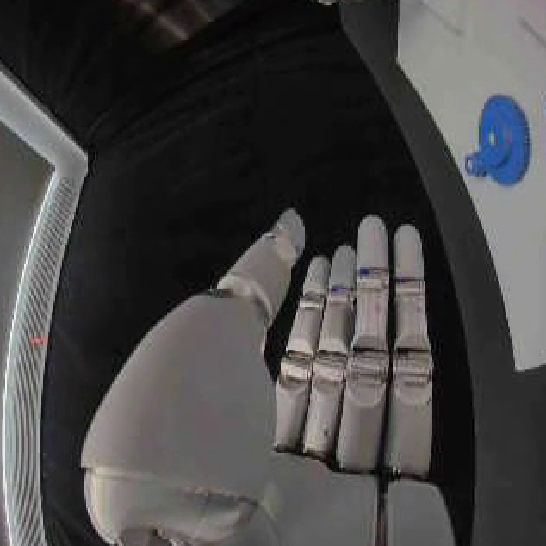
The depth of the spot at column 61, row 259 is 48.0 inches.
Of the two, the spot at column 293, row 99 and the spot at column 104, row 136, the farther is the spot at column 104, row 136.
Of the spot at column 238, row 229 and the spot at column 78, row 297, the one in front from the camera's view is the spot at column 238, row 229.
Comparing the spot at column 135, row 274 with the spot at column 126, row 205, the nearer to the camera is the spot at column 135, row 274.
